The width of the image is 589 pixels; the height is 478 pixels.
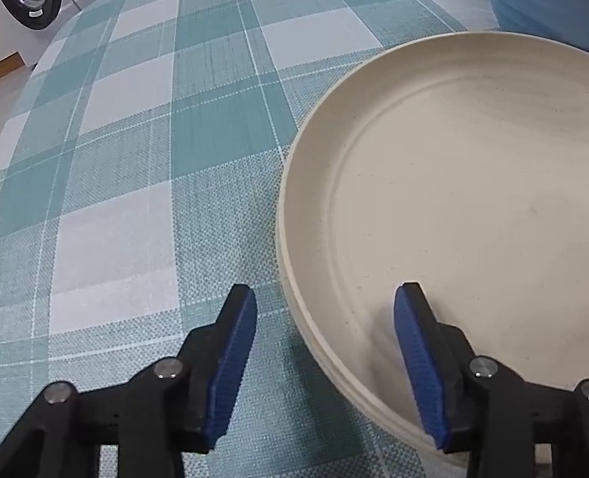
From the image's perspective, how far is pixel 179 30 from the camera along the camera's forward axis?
304 millimetres

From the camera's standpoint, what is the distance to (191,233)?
18.1 centimetres

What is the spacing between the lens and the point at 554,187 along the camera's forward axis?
14.3 centimetres

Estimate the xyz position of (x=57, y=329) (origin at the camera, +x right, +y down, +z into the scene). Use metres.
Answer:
(-0.118, 0.048, 0.164)

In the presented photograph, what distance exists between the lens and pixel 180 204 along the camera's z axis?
0.192 m

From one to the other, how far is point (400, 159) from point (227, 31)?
211 millimetres

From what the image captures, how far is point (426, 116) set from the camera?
0.169 meters

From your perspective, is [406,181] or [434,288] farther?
[406,181]

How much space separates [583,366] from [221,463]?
0.134 meters

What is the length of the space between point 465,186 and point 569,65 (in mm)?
91

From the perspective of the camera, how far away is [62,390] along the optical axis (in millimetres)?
70

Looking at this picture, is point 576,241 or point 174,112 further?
point 174,112

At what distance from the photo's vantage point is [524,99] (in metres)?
0.161

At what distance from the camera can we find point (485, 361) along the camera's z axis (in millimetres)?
76

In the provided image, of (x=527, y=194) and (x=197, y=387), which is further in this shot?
(x=527, y=194)

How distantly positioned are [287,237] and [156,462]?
0.275 feet

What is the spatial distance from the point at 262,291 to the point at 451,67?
0.468 ft

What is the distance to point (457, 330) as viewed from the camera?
92 mm

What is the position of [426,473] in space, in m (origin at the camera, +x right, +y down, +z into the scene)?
(0.043, 0.084, 0.112)

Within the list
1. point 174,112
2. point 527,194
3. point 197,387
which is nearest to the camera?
point 197,387

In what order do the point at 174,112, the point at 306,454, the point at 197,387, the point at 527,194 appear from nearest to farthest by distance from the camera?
the point at 197,387 < the point at 306,454 < the point at 527,194 < the point at 174,112

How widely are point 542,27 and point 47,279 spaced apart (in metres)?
0.299

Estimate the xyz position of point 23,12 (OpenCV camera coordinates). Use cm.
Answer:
(-111.0, -84.1, 105.2)
